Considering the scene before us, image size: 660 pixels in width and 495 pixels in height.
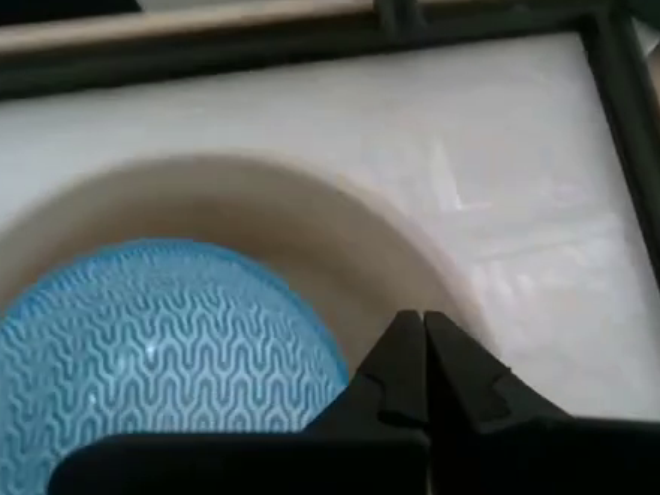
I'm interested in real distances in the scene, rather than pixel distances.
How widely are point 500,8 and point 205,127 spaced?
0.150 metres

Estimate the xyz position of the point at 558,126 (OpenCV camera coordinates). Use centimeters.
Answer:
(10.9, -5.7, 22.3)

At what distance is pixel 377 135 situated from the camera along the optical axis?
0.223m

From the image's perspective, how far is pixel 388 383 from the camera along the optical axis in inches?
2.74

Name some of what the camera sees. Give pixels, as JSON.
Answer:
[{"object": "blue bowl", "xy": [136, 370]}, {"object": "beige bowl", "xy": [255, 204]}]

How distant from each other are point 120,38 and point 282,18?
77 mm

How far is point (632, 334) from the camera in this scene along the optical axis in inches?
7.76

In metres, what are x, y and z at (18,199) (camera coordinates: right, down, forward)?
(-0.145, -0.022, 0.235)

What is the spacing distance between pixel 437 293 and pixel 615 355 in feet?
0.259

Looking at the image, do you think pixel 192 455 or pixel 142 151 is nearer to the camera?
pixel 192 455

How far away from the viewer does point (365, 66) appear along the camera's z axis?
0.757 feet

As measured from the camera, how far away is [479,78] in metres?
0.228

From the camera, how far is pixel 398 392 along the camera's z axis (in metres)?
0.067

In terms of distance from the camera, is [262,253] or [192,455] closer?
[192,455]

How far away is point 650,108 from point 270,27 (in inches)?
7.07

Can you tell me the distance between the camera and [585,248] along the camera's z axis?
20.8 cm

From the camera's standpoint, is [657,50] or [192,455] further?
[657,50]

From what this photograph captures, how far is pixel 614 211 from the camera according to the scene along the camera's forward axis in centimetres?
21.2
